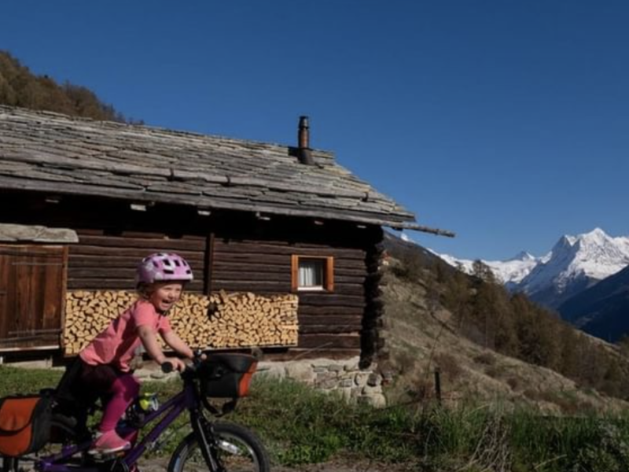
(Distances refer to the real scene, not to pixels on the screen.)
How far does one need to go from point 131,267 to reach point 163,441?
7.64m

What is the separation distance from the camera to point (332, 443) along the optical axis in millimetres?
5446

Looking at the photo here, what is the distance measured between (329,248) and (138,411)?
991cm

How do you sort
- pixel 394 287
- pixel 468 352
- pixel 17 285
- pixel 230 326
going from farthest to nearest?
pixel 394 287 → pixel 468 352 → pixel 230 326 → pixel 17 285

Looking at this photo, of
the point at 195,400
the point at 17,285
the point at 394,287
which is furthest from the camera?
the point at 394,287

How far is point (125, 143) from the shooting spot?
528 inches

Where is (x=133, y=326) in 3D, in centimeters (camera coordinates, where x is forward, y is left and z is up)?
(384, 113, -57)

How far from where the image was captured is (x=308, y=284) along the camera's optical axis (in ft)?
44.7

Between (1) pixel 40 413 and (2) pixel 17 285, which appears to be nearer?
(1) pixel 40 413

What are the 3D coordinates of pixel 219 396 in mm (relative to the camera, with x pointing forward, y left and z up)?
(3610, 554, -935)

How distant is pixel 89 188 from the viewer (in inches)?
414

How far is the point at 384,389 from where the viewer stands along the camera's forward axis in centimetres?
1463

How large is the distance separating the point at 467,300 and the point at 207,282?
5.29 m

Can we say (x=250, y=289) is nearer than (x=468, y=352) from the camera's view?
Yes

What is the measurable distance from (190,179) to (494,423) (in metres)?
8.53

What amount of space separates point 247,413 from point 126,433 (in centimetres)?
281

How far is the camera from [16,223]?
10.2m

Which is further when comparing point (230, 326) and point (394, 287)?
point (394, 287)

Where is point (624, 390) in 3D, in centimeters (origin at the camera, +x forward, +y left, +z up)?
(6565, -3282, -1635)

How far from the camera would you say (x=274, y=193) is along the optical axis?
13.1m

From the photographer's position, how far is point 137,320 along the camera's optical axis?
3.75 meters

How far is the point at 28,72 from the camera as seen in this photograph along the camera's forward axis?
2065 inches

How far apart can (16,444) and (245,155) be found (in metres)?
12.0
